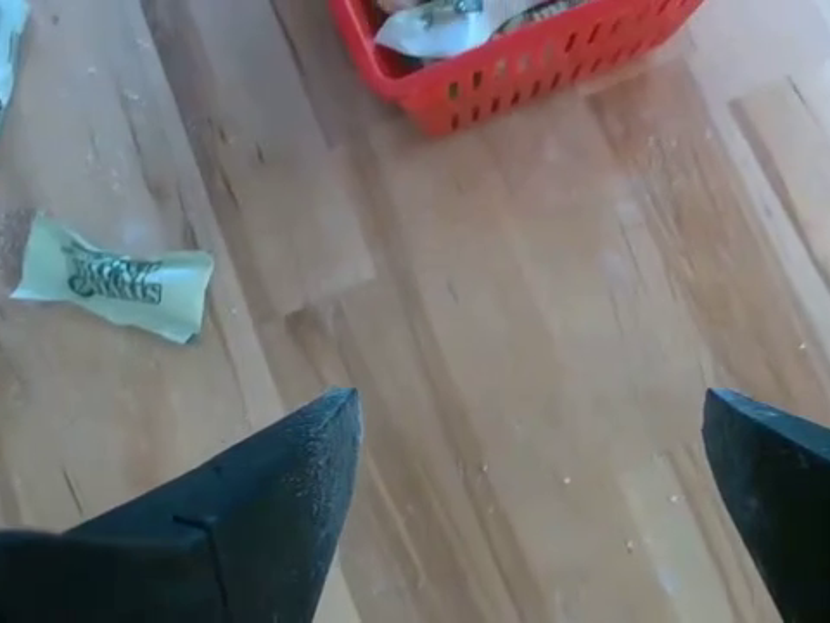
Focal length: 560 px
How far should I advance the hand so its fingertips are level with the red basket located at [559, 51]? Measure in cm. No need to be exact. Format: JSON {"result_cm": 8}
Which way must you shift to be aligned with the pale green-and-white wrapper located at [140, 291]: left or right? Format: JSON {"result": "left"}
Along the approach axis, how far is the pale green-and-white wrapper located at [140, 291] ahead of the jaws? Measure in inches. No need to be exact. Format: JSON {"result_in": 3}
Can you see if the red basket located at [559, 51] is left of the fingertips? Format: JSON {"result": false}
